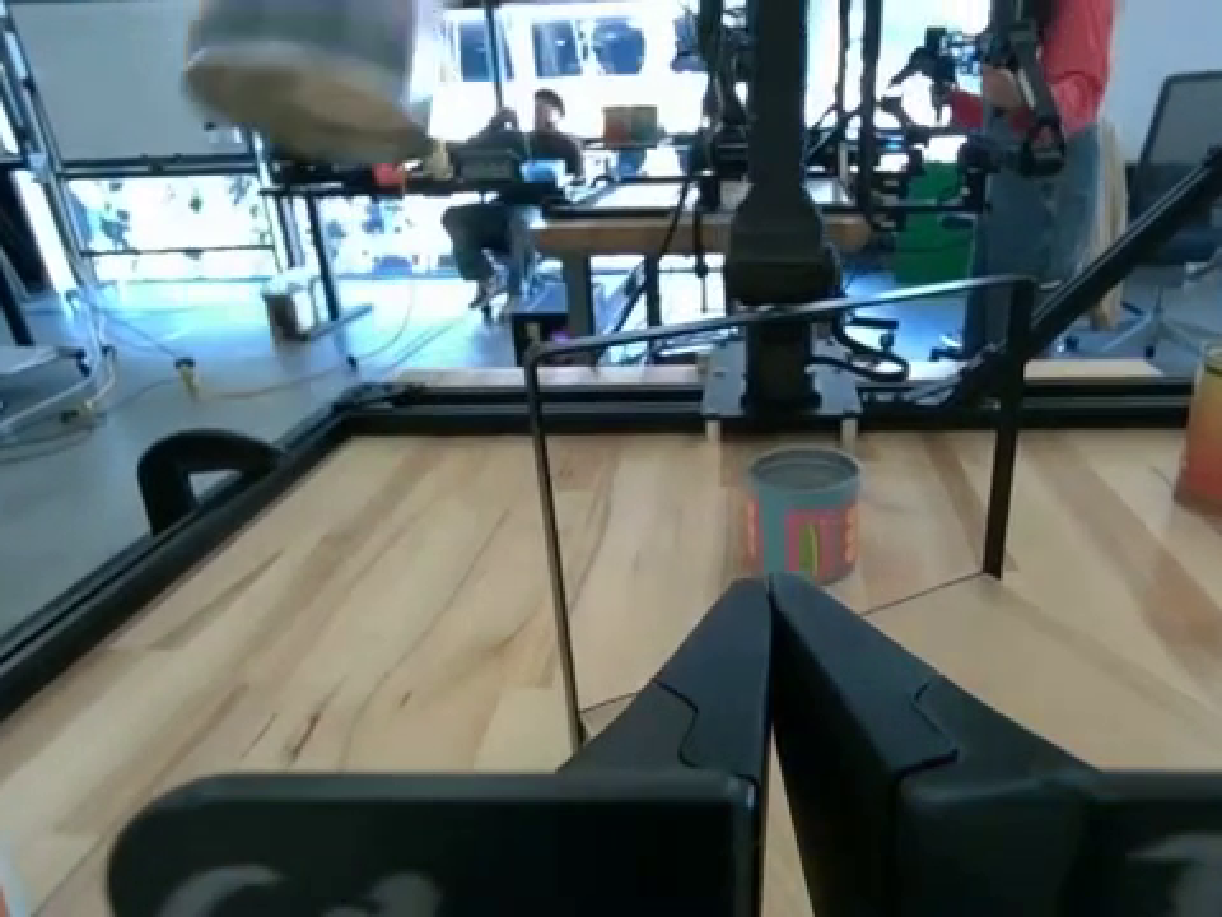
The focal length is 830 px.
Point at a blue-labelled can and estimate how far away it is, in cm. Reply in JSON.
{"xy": [805, 475], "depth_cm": 47.1}
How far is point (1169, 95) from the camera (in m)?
3.220
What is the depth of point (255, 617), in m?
0.451
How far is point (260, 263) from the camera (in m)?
4.094
